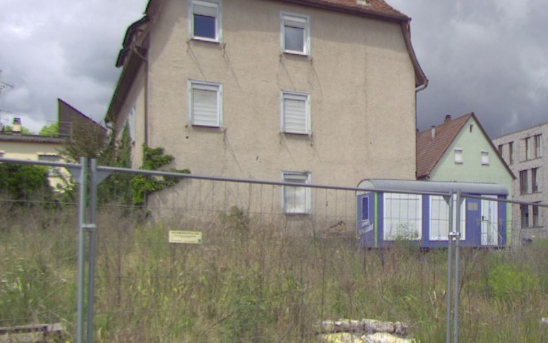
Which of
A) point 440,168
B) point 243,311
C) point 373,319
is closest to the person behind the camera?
point 243,311

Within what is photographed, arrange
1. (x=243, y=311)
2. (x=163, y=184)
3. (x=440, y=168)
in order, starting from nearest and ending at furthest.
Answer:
(x=243, y=311), (x=163, y=184), (x=440, y=168)

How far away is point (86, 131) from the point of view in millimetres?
30681

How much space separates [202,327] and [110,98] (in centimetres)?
2588

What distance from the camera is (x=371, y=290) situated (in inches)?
389

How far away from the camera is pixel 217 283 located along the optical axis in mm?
8560

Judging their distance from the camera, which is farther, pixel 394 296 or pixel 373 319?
pixel 394 296

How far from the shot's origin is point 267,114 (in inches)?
973

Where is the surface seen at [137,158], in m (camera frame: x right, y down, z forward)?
(-5.06, -0.42, 26.09)

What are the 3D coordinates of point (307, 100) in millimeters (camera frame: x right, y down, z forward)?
(1354, -2613, 25271)

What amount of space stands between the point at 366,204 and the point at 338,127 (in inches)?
136

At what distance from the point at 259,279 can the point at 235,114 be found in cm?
1622

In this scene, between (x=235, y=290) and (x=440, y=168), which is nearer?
(x=235, y=290)

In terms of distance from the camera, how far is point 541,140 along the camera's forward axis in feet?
205

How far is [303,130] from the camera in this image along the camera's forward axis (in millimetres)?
25123

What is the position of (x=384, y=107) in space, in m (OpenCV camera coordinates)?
(4.52, -2.54, 26.18)

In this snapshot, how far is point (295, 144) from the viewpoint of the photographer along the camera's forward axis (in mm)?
24843

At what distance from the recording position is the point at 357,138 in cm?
2567

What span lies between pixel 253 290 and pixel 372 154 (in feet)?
63.0

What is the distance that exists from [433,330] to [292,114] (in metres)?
18.8

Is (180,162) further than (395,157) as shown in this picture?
No

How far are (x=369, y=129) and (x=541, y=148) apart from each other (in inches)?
1695

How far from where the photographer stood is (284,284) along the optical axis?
8626 millimetres
